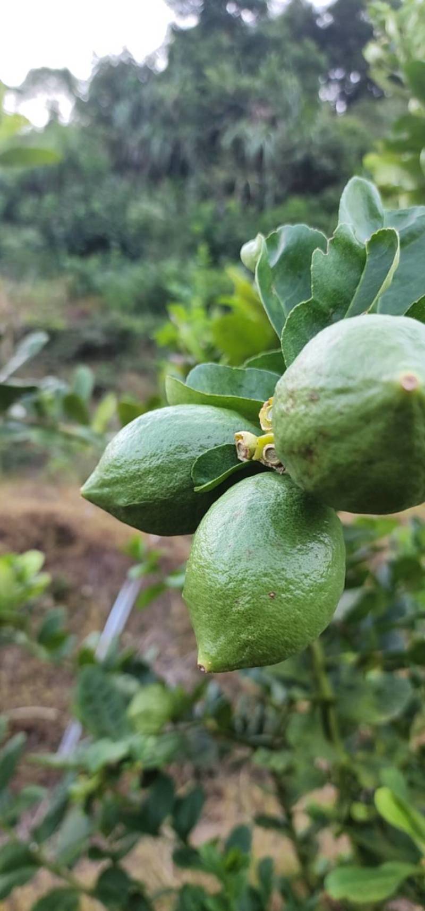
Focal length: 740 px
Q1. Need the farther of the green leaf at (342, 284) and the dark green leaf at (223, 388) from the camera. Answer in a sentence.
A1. The dark green leaf sits farther back.

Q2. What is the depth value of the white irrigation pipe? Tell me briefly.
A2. 45.6 inches.

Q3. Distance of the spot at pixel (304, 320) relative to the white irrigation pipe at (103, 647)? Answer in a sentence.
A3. The distance is about 38.7 inches.

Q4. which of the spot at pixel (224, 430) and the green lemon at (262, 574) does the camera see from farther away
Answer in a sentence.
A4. The farther one is the spot at pixel (224, 430).

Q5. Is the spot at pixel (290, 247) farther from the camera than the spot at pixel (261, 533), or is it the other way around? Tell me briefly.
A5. The spot at pixel (290, 247), by depth.

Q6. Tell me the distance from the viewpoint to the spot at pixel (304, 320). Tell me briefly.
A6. 10.3 inches, roughly.

